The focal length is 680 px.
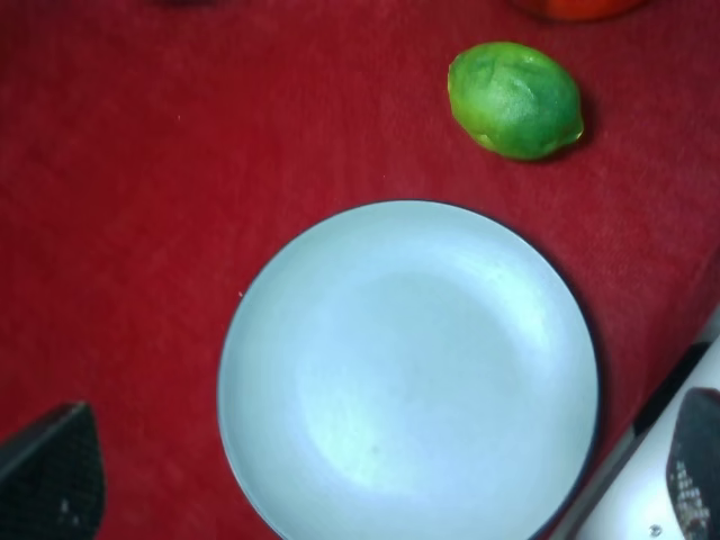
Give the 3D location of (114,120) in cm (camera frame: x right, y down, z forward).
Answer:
(-18.0, -10.6, 50.7)

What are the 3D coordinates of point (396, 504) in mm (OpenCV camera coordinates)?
(22, 139, 399)

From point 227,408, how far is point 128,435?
66 mm

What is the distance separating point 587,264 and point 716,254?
0.252 feet

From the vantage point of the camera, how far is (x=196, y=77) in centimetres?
51.0

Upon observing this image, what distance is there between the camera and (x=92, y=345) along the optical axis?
1.489 feet

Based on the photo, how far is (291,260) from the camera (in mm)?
440

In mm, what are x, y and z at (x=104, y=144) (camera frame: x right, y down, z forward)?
(-185, -88, 502)

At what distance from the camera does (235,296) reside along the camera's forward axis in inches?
17.82

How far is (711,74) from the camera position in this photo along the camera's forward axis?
46.3 centimetres

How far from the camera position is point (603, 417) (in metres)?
0.405

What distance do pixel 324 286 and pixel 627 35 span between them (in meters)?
0.272

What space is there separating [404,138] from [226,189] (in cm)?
12.9

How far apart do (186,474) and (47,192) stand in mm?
227

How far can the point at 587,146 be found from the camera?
1.501ft

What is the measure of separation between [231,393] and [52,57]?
0.302 metres

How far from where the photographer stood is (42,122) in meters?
0.513

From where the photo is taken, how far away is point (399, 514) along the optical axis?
39.7cm
